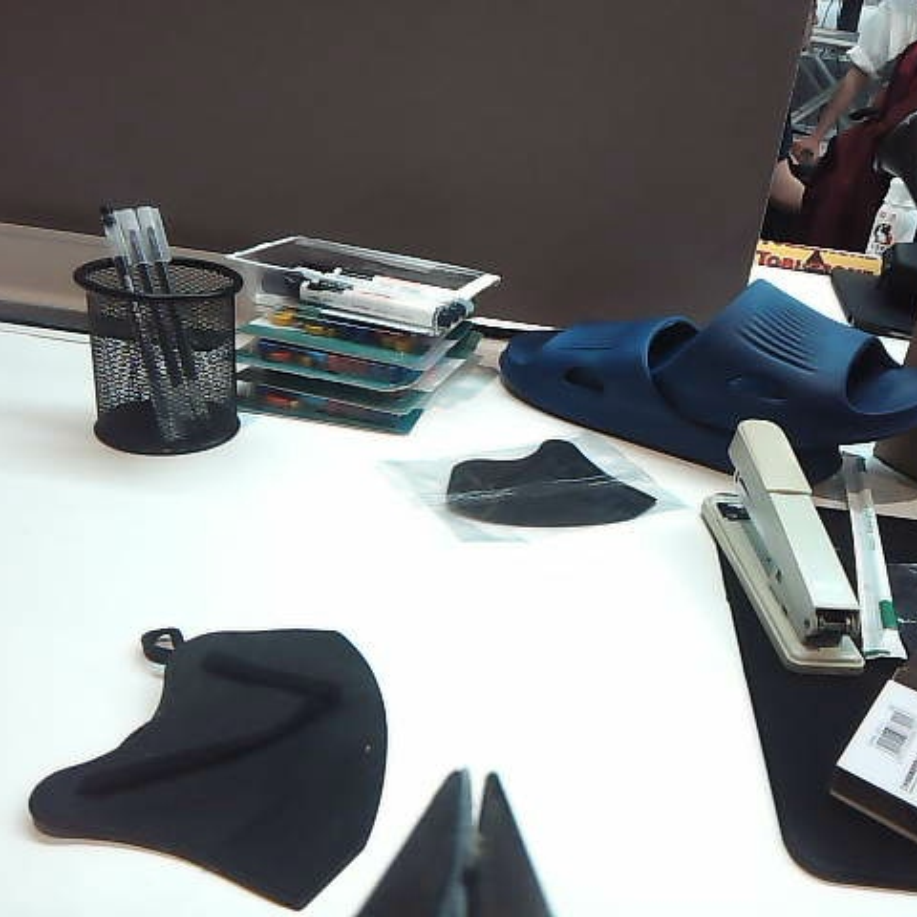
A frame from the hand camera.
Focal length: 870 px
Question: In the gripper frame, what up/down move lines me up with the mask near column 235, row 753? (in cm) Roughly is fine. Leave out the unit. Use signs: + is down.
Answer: 17

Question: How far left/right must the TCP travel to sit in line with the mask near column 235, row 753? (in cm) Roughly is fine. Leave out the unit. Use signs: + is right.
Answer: -11

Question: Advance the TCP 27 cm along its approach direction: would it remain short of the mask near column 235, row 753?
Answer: No.

